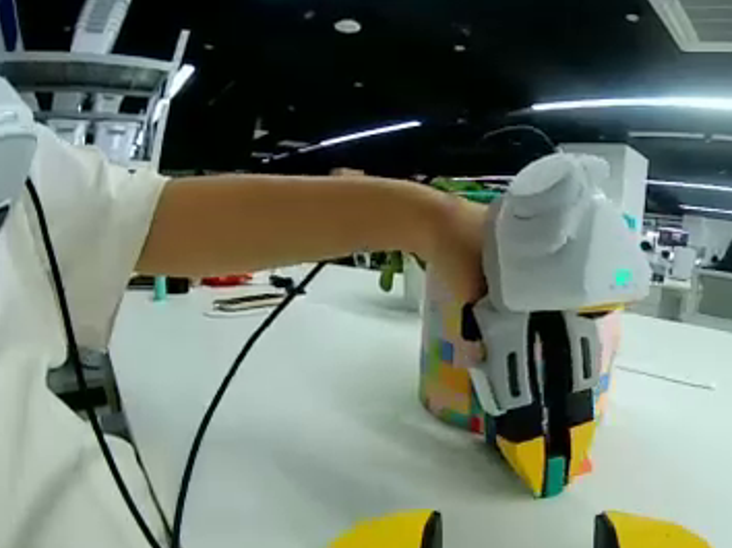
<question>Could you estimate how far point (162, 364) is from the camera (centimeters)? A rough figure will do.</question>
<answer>Point (162, 364) sits 51 cm from the camera.</answer>
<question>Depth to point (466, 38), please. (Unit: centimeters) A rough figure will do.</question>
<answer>Seen from the camera, point (466, 38) lies at a depth of 318 cm.</answer>
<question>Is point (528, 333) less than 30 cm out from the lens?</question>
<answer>yes</answer>
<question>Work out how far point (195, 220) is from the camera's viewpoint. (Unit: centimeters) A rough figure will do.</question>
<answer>Point (195, 220) sits 30 cm from the camera.</answer>
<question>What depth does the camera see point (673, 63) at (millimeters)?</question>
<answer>In this image, the depth of point (673, 63) is roughly 2517 mm.</answer>
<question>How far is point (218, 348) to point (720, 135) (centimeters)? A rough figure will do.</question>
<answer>Straight-line distance, point (218, 348) to point (720, 135): 544 cm.</answer>
